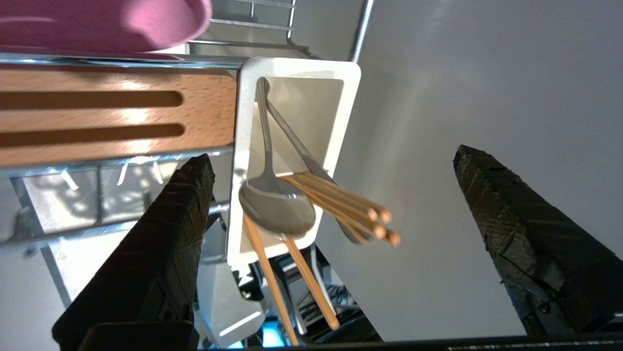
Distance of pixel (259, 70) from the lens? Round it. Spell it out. Twenty-three centimetres
